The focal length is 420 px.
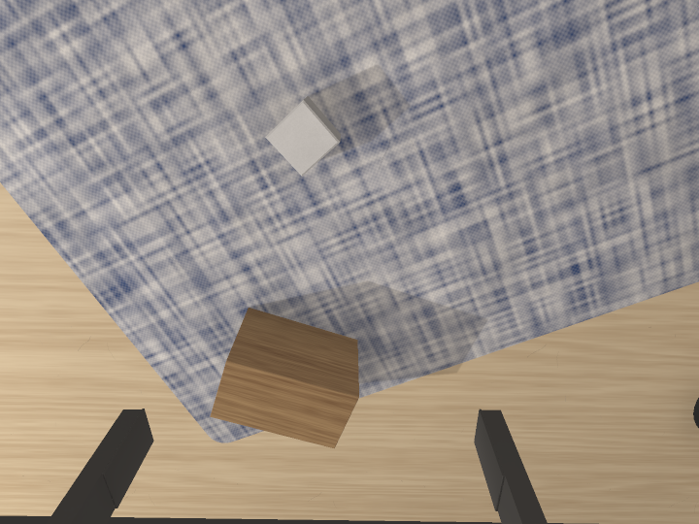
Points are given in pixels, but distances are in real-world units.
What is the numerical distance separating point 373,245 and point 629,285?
0.636 ft

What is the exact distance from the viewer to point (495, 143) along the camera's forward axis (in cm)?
26.8

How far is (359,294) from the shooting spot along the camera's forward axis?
316 mm

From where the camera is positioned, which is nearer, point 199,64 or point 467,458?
point 199,64

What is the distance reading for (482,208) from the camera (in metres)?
0.29

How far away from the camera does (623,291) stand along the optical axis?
0.31m

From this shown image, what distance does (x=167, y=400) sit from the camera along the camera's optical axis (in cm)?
36.1

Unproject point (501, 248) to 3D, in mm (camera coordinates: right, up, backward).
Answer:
(108, 9, -300)

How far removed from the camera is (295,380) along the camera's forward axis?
0.884 feet

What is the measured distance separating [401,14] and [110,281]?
268mm

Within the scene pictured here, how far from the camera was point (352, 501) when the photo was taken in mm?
417

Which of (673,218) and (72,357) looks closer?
(673,218)

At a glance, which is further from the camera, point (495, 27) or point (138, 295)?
point (138, 295)

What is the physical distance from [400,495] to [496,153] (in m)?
0.34

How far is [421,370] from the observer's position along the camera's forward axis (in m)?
0.35

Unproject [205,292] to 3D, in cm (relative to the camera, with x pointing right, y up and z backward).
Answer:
(-10.8, -2.3, -31.5)

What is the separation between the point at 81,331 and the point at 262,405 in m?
0.17
